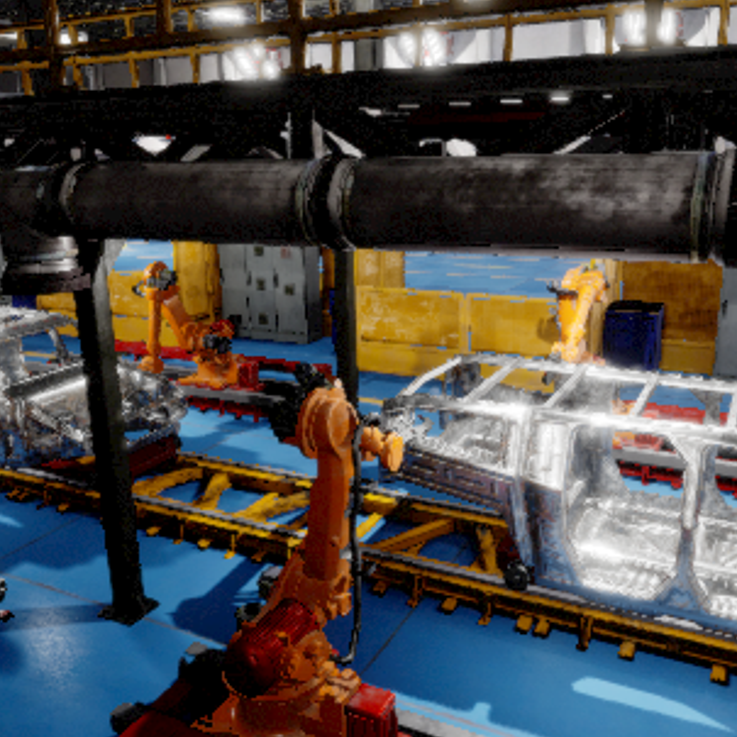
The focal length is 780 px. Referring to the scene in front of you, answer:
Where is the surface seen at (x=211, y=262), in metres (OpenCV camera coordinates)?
(-3.24, -2.20, 16.17)

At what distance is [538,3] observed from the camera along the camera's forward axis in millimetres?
3894

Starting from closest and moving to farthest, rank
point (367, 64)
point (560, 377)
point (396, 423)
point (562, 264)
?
point (396, 423), point (560, 377), point (367, 64), point (562, 264)

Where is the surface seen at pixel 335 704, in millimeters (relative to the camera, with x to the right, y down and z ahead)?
(-183, 1890, 4417)

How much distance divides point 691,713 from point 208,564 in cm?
432

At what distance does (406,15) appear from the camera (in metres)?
4.22

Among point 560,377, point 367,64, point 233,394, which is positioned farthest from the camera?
point 367,64

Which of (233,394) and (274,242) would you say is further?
(233,394)

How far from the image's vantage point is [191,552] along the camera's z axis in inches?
302

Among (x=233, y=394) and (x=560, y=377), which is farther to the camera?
(x=233, y=394)

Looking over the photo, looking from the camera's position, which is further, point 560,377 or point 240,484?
point 240,484

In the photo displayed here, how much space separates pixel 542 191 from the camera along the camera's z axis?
3.60 metres

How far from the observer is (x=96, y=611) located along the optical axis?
6738mm

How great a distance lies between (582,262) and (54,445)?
20485mm

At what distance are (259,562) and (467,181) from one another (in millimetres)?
4798

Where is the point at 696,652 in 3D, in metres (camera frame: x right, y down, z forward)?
(2.46, 2.13, 5.82)

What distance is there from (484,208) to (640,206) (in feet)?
2.36

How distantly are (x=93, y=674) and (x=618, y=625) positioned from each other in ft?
13.3

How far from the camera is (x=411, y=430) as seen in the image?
239 inches

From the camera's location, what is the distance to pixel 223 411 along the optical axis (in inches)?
458

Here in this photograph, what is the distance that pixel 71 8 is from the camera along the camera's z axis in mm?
27484

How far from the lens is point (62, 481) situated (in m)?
8.82

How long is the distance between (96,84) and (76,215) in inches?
1473
